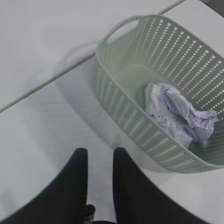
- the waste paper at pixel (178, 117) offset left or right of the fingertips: Right 12 centimetres.
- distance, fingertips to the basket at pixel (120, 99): 16 centimetres.
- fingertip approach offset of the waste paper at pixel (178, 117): 21 centimetres.
